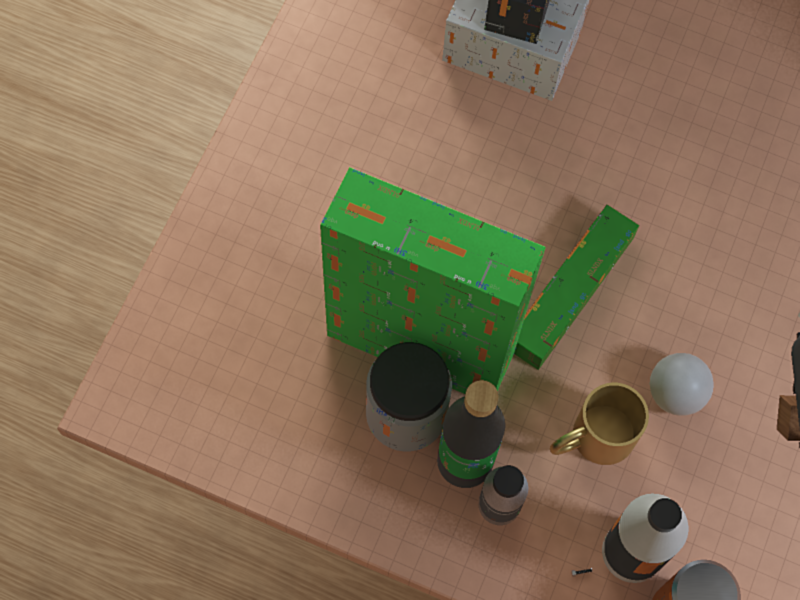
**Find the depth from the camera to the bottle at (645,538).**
5 feet

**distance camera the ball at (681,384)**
5 feet

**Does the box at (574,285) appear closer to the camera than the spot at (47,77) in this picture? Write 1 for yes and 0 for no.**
1

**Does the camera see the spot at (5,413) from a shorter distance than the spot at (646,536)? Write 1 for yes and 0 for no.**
0

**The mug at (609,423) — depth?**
5 feet

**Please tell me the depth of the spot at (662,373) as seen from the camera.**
5 feet

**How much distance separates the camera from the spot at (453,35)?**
6 feet

